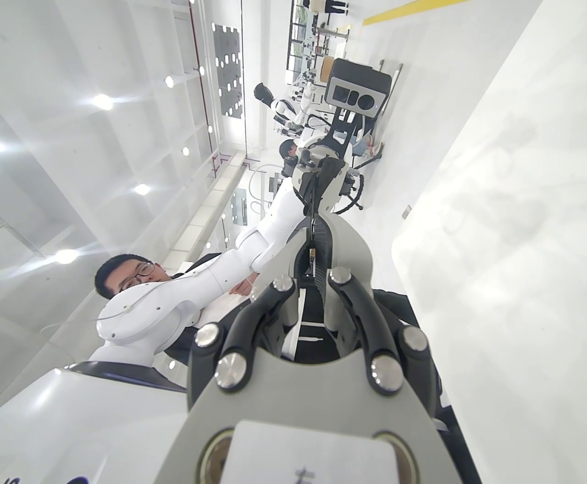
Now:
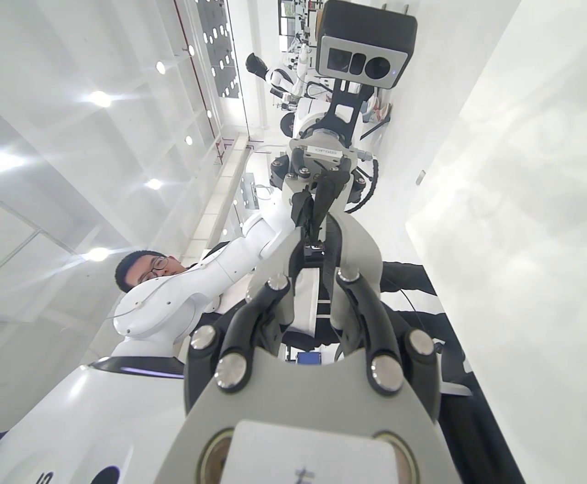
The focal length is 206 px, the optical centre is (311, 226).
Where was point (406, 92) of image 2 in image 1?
[396, 135]
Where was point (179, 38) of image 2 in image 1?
[192, 58]
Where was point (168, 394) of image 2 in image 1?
[148, 403]
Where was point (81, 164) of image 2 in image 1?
[69, 161]
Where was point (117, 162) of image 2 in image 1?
[107, 163]
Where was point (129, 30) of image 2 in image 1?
[144, 44]
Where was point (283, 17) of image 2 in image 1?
[292, 55]
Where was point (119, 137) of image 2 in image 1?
[114, 140]
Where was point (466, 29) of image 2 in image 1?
[450, 90]
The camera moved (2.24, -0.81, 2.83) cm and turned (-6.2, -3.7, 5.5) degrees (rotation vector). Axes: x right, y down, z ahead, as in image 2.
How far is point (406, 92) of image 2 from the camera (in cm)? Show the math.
In image 1: (396, 135)
Lens distortion: small
Corrected for the turn = (396, 135) rotated by (6.2, 3.7, -5.5) degrees = (407, 94)
Disparity in y = 94 − 92 = 2 px, too small to triangulate
Depth by eye ≈ 178.7 cm
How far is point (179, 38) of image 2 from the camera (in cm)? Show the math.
In image 1: (192, 58)
Lens distortion: small
Corrected for the turn = (192, 58) rotated by (6.2, 3.7, -5.5) degrees = (181, 38)
Disparity in x = 181 − 179 = 2 px, too small to triangulate
Depth by eye ≈ 467.3 cm
